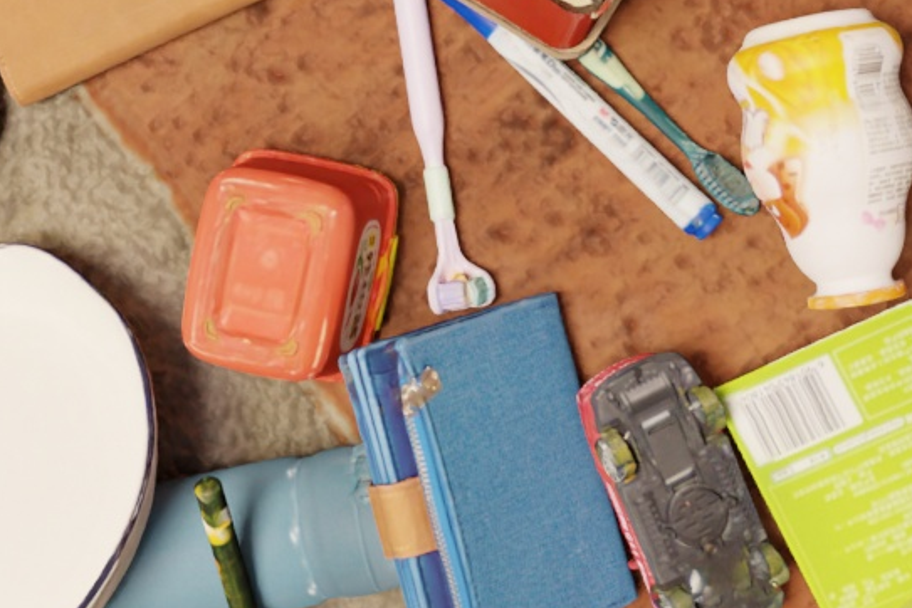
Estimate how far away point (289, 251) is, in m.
0.58
